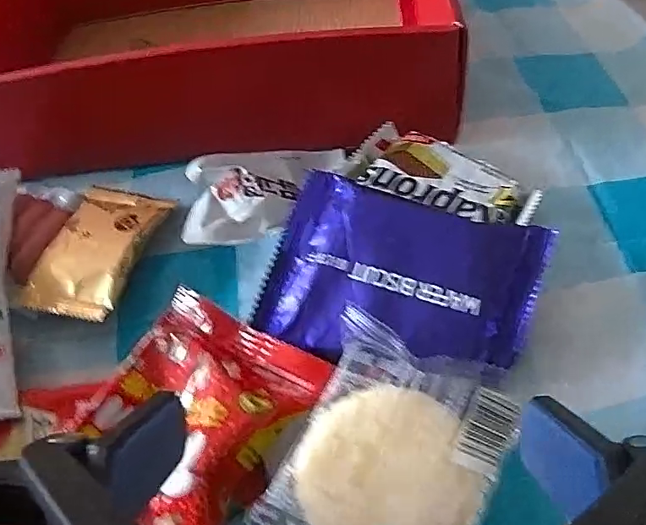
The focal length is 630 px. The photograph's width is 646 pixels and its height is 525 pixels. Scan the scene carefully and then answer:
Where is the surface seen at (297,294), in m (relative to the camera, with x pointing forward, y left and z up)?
(0.247, 0.010, -0.013)

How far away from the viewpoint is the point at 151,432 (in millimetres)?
111

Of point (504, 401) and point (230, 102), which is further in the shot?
point (230, 102)

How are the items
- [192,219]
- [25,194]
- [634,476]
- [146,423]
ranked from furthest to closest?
[25,194] → [192,219] → [146,423] → [634,476]

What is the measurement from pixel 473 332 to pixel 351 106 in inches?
4.96

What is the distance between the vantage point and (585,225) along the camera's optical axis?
0.271 metres

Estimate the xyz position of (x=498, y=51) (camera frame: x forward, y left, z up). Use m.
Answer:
(0.357, -0.105, 0.128)

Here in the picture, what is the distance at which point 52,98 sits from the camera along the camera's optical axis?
0.282 metres

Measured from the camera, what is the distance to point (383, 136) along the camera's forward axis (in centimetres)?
29.3

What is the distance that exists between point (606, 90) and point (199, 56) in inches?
8.93

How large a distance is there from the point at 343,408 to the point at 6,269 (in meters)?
0.177

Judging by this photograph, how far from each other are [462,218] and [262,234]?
84mm

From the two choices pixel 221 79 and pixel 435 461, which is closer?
pixel 435 461

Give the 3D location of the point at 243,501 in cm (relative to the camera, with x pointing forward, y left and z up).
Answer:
(20.1, 2.7, -8.1)

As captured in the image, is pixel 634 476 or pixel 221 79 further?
pixel 221 79

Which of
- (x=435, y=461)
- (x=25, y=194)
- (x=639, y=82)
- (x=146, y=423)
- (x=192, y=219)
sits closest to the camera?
(x=146, y=423)

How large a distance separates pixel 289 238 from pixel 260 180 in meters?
0.037

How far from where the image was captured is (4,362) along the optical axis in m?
0.230

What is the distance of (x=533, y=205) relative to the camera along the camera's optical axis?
26.0 cm

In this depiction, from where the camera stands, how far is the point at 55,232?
0.280 meters

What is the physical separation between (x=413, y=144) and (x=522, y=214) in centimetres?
6.0

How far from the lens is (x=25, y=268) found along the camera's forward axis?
26.7 centimetres

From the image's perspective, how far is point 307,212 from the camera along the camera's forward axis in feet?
0.854
